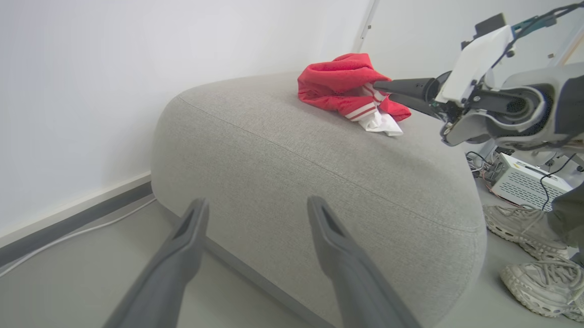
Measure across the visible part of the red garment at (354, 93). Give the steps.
Physical span ≈ 11.3 cm
Endpoints: (354, 53), (354, 120)
Span in the image = 120 - 53 = 67 px
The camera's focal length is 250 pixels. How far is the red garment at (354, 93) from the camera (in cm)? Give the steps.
Depth = focal length × physical span / span in the image = 250 × 11.3 / 67 = 42.2 cm
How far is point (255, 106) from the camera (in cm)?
40.6
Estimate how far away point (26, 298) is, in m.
0.404
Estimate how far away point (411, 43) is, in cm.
140.0
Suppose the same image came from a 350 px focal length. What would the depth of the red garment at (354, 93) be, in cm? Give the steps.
Depth = focal length × physical span / span in the image = 350 × 11.3 / 67 = 59.0 cm
